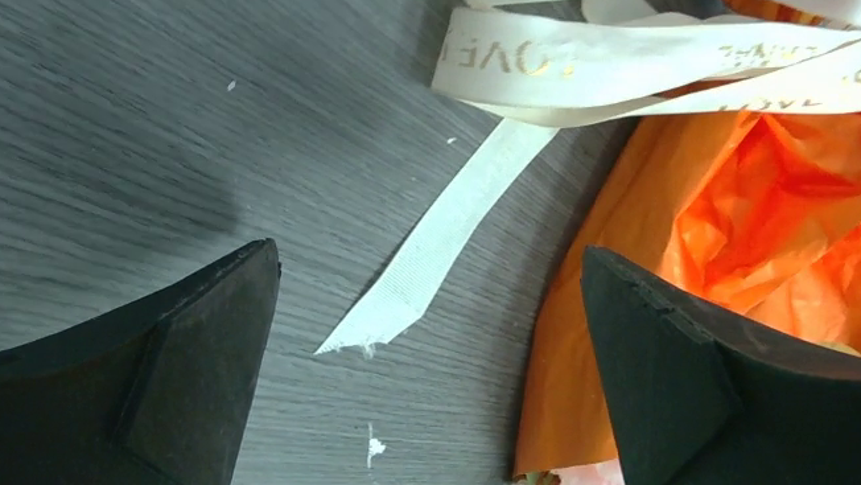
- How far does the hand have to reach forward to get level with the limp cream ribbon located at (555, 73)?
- ~4.4 centimetres
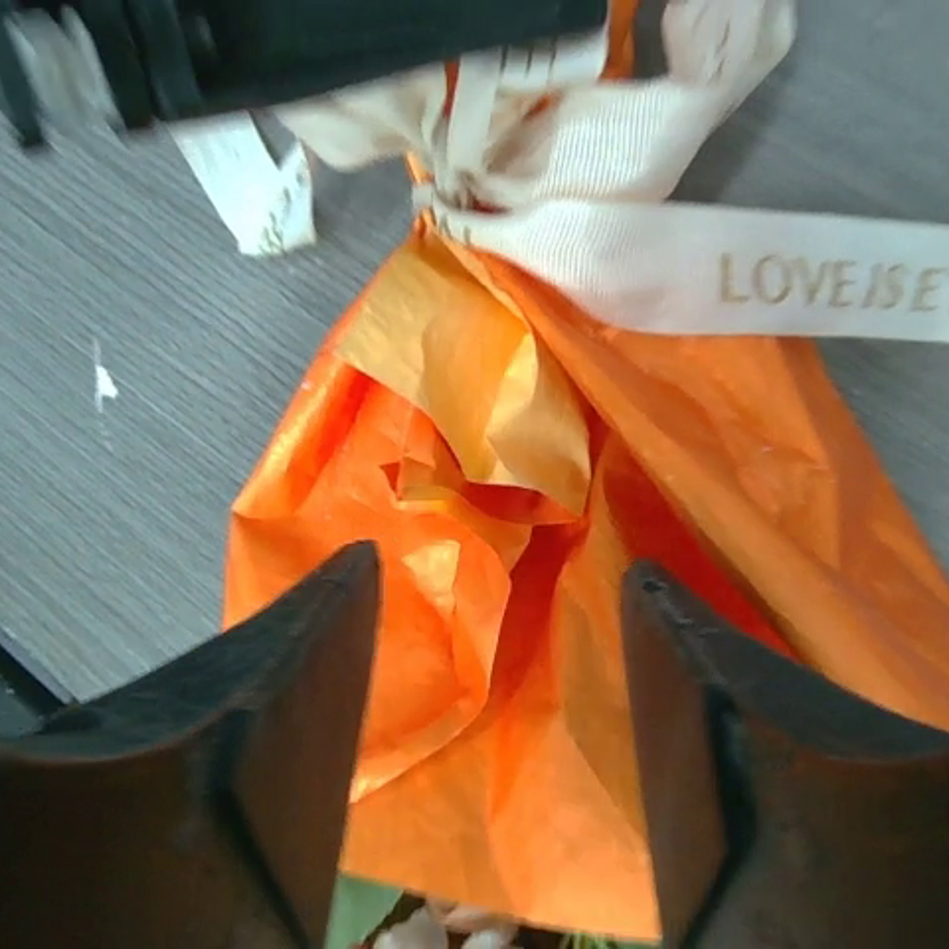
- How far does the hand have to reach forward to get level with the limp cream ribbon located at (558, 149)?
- ~7.4 centimetres
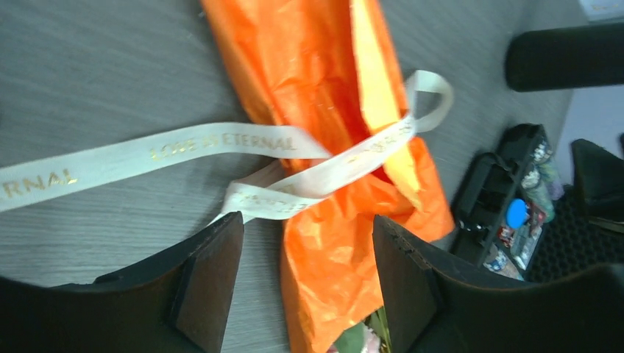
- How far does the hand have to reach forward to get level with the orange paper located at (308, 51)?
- ~15.6 centimetres
